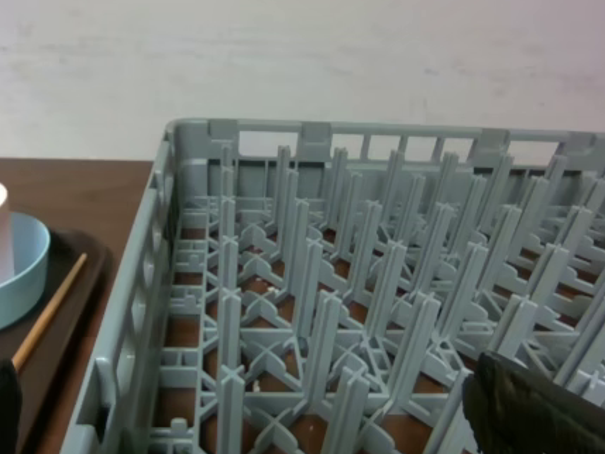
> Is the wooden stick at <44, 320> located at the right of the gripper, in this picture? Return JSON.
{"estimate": false}
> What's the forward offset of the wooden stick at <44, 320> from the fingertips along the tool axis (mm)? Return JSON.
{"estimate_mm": 193}
